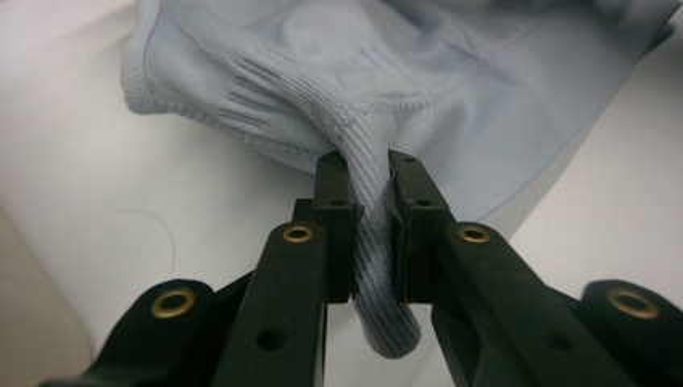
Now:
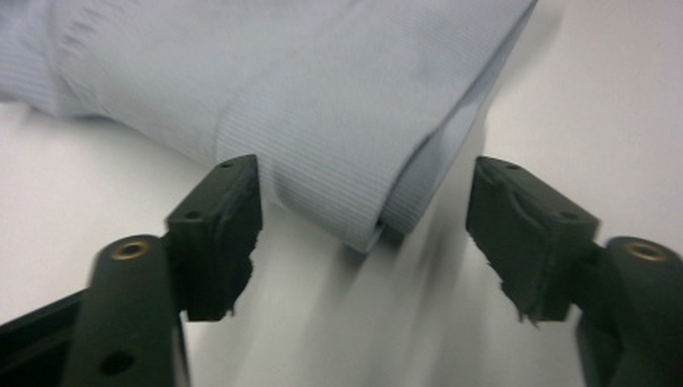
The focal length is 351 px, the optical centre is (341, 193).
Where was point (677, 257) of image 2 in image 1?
on the gripper
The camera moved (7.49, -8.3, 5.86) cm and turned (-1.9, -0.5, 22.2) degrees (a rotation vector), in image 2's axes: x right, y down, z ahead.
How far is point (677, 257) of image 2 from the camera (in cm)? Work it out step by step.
In image 1: it moves with the camera, so can't triangulate
Estimated depth ≈ 6.7 cm
